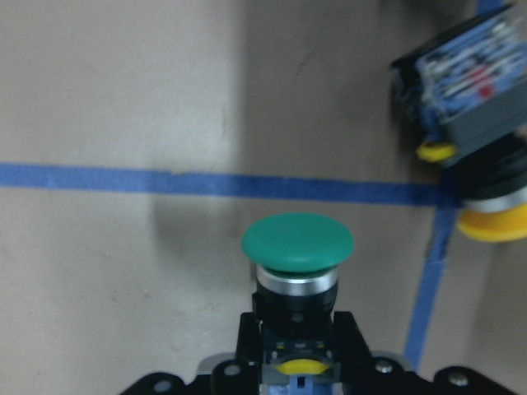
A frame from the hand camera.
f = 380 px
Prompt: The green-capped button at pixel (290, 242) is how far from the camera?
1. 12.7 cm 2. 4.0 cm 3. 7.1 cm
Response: 1

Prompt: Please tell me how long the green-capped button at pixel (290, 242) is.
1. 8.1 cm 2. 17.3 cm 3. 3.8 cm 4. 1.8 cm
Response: 3

